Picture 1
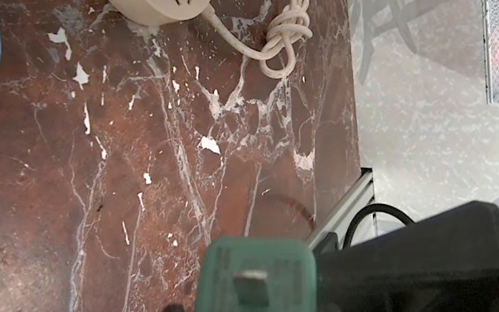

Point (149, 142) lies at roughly 29.6 cm from the camera.
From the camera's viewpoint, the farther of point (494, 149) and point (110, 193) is point (494, 149).
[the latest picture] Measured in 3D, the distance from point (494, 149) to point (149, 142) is 57.8 cm.
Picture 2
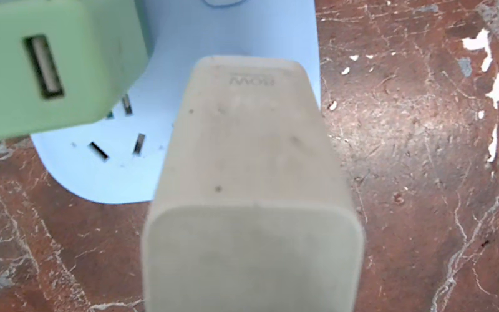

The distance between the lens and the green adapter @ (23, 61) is 8.2 cm.
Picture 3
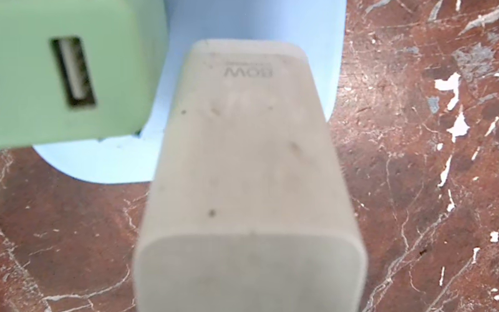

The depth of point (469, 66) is 17.0 cm.
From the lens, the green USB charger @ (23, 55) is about 6.6 cm away.
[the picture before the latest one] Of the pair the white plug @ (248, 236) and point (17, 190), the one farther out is point (17, 190).
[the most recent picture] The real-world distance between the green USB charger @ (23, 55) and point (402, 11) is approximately 13.2 cm.
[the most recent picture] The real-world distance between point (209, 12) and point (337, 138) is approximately 9.1 cm.
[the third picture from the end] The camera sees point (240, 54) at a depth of 39.1 cm.
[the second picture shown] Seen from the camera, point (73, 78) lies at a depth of 8.4 cm.
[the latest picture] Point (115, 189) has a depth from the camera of 18.2 cm.
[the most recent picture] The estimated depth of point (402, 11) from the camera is 15.1 cm.
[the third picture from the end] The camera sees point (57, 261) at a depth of 24.3 cm.
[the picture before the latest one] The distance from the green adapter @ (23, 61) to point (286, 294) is 6.4 cm.
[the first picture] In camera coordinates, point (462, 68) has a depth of 64.7 cm.
